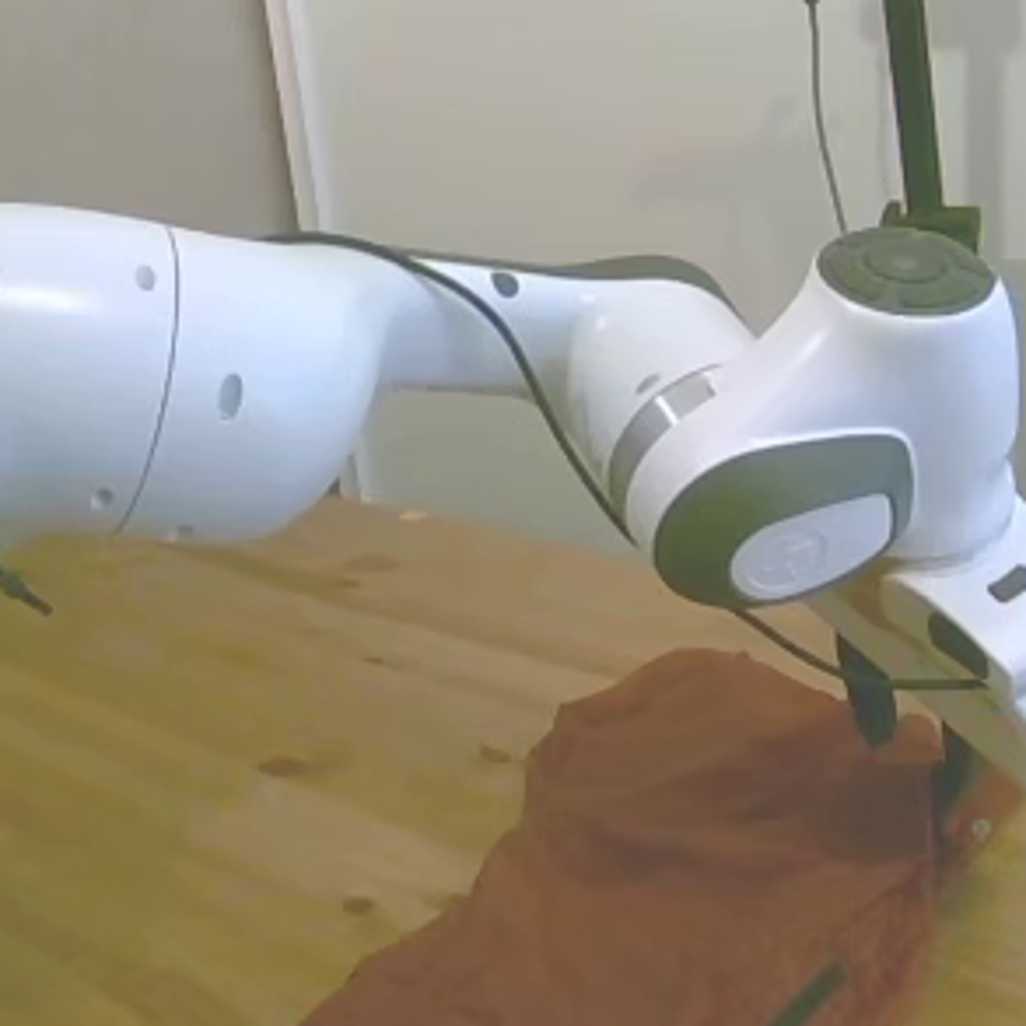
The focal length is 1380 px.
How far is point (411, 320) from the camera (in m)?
0.564
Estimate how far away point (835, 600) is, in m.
0.702
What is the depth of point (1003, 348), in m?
0.540
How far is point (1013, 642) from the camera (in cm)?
57.2
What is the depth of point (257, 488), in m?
0.441
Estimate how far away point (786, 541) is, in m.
0.534
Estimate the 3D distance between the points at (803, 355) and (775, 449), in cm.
3.9
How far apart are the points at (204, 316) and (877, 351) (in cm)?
26.4
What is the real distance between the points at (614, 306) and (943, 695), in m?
0.246
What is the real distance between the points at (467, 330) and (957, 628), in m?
0.242
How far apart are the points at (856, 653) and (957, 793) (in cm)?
8.2
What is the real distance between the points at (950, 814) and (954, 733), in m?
0.072
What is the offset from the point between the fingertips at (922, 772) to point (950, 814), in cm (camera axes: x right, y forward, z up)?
0.2, -3.2, -1.1
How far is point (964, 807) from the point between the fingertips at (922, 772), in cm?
4.4
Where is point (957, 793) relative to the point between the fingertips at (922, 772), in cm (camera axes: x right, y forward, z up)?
-0.1, -5.0, 0.6
